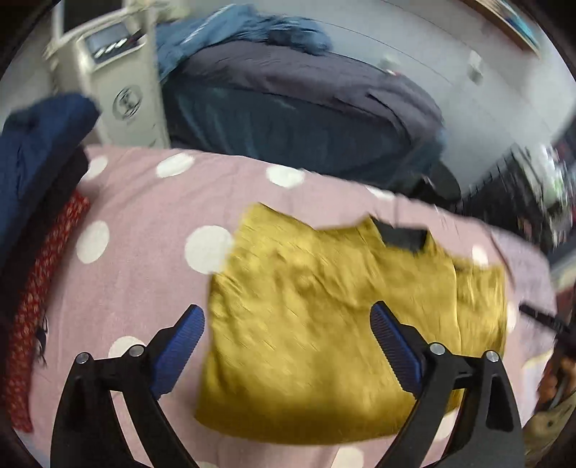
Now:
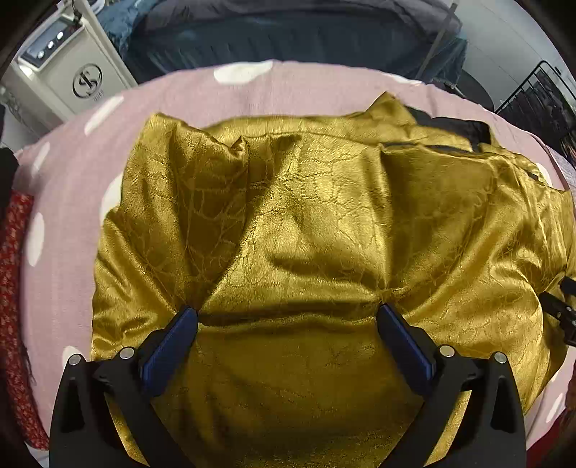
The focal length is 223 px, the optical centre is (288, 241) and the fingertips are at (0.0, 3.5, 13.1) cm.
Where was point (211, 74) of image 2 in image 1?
[265, 171]
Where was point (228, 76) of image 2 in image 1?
[277, 178]
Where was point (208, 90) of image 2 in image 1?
[265, 185]
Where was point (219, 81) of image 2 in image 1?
[271, 180]
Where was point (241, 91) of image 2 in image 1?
[286, 194]
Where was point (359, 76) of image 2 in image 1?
[354, 193]
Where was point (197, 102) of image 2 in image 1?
[259, 192]
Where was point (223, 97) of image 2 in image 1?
[275, 195]
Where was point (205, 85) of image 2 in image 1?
[263, 180]
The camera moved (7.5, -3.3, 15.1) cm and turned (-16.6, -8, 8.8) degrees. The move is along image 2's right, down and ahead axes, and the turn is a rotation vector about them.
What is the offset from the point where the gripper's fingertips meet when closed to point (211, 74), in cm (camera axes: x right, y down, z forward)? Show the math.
Same point in image 1: (265, 171)
Lens distortion: too large to triangulate
Depth ≈ 20.2 cm
Right of the camera ≈ -9.4 cm
Down from the camera ≈ -20.4 cm
Offset = (right, down, depth) - fingertips = (-9.4, -20.4, 20.2) - (0.0, 3.5, 13.1) = (-9.4, -23.9, 7.1) cm
If I closed now, would that point be between the fingertips? no
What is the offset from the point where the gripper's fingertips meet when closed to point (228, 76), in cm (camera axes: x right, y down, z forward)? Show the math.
Same point in image 1: (277, 178)
Lens distortion: too large to triangulate
Depth ≈ 19.9 cm
Right of the camera ≈ -7.0 cm
Down from the camera ≈ -19.2 cm
Offset = (right, down, depth) - fingertips = (-7.0, -19.2, 19.9) - (0.0, 3.5, 13.1) = (-7.0, -22.7, 6.8) cm
If I closed now, would that point be between the fingertips? no
